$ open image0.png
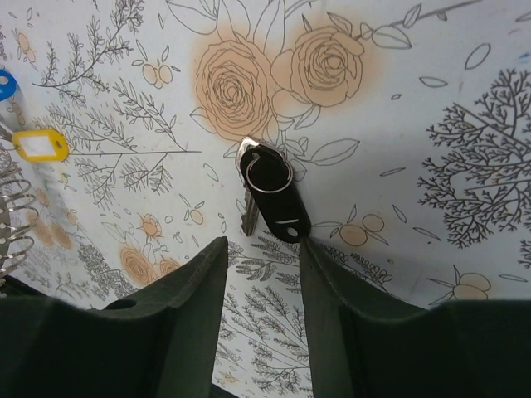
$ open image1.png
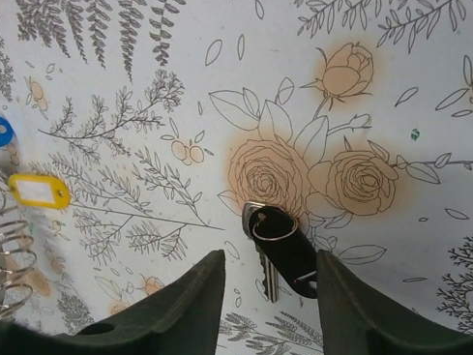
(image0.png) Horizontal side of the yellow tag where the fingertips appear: right
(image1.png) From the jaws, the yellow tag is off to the left as seen in the photo.
